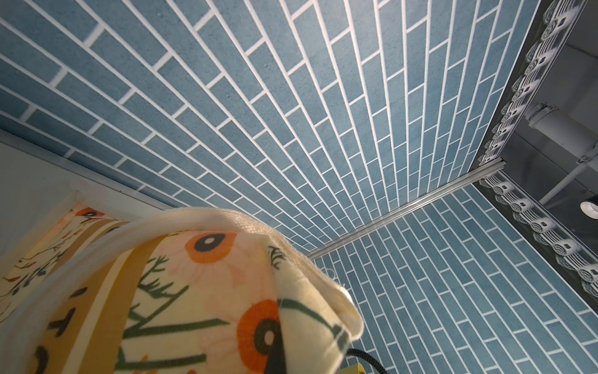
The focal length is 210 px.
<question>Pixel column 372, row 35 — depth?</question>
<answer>351 millimetres.</answer>
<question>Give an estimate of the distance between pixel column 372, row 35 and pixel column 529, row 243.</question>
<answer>823 millimetres.</answer>
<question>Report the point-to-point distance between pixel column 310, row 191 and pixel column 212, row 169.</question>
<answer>287 millimetres.</answer>
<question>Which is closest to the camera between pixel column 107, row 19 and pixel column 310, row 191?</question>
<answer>Pixel column 107, row 19.</answer>
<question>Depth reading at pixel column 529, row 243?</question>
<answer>685 millimetres.</answer>
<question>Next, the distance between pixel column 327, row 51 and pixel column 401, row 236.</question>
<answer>744 millimetres.</answer>
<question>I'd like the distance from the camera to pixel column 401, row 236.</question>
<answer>864 millimetres.</answer>
